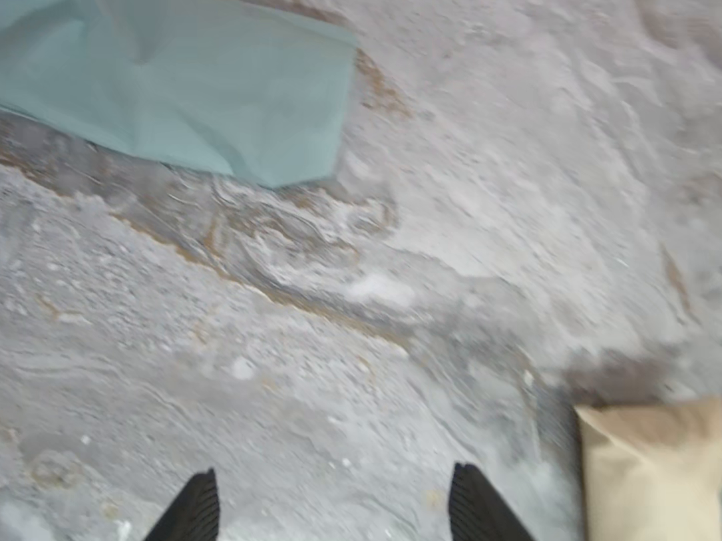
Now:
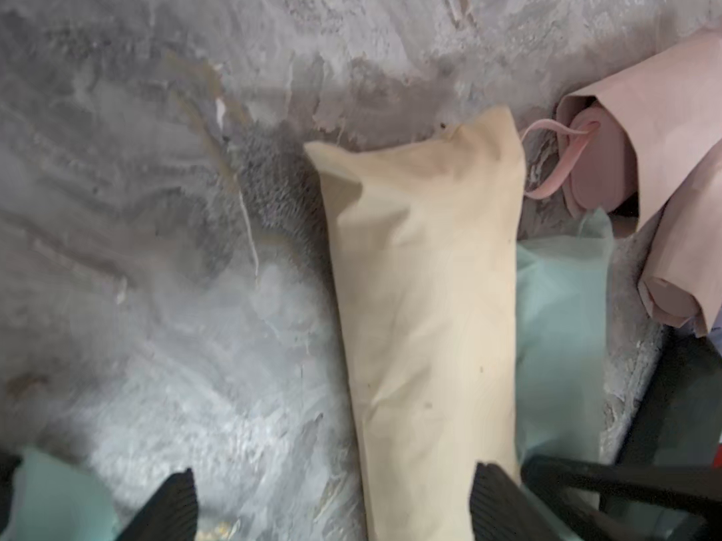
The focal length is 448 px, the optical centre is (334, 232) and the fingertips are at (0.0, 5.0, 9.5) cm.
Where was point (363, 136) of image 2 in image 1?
[608, 393]
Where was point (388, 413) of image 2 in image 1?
out of view
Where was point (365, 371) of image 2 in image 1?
out of view
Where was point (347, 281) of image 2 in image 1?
[596, 488]
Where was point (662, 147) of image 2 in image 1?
out of view
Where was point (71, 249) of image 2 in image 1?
[459, 439]
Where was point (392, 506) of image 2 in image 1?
out of view
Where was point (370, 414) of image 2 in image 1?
out of view
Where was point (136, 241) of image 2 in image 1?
[484, 438]
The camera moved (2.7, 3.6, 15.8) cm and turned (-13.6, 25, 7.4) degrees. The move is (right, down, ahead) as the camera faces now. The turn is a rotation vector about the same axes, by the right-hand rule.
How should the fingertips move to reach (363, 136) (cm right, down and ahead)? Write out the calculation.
Same point in image 1: (608, 393)
Lens distortion: small, but non-square pixels can throw off triangulation
Depth by eye ≈ 15.7 cm
Right of the camera ≈ 1.0 cm
Down from the camera ≈ -3.2 cm
Offset = (right, down, depth) - fingertips = (1.0, -3.2, 15.7) - (0.0, 5.0, 9.5) = (1.0, -8.2, 6.2) cm
Would closing now pinch that exact spot? no
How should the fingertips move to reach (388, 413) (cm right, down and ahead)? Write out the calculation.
Same point in image 1: out of view, so can't triangulate
Depth by eye ≈ 13.8 cm
Right of the camera ≈ 1.7 cm
Down from the camera ≈ 5.2 cm
Offset = (right, down, depth) - fingertips = (1.7, 5.2, 13.8) - (0.0, 5.0, 9.5) = (1.7, 0.2, 4.3) cm
Would closing now pinch that exact spot? no
